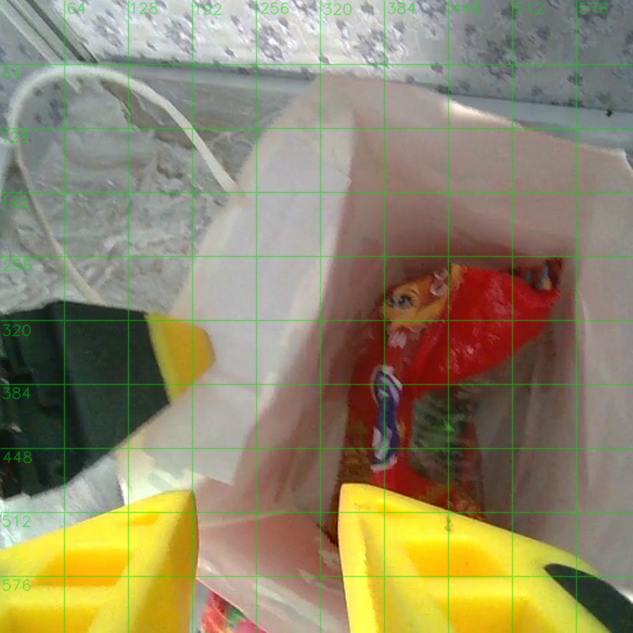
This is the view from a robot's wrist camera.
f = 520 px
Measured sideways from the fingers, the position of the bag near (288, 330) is 1.1 cm to the right.
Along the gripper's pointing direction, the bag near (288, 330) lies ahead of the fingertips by 13.4 cm.
